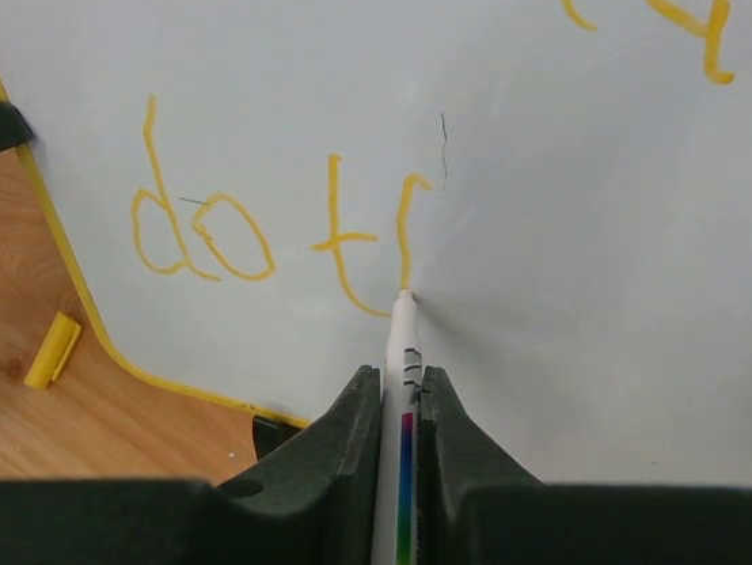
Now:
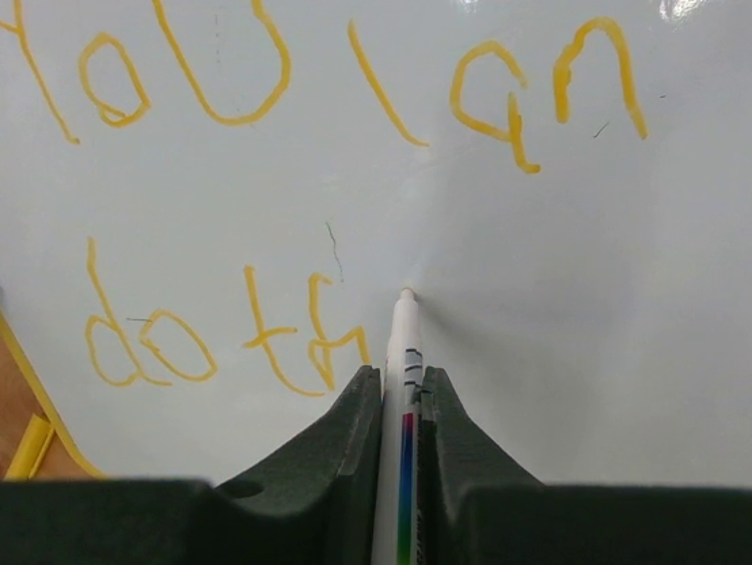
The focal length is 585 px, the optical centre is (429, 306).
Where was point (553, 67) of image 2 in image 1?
out of view
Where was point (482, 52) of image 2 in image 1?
out of view
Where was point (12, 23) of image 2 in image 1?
out of view
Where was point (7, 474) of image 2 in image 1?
[28, 372]
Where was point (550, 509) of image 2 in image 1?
on the gripper
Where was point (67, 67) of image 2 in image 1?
out of view
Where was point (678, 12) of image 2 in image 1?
out of view
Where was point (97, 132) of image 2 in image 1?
out of view
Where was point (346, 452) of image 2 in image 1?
on the gripper
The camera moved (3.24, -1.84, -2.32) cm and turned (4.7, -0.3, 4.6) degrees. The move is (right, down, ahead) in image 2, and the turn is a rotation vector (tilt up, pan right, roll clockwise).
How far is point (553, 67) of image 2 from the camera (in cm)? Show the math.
Match in image 1: out of view, so can't triangulate
Estimated depth: about 14.5 cm
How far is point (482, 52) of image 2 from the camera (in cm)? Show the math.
Match in image 1: out of view, so can't triangulate
Estimated depth: about 14.6 cm
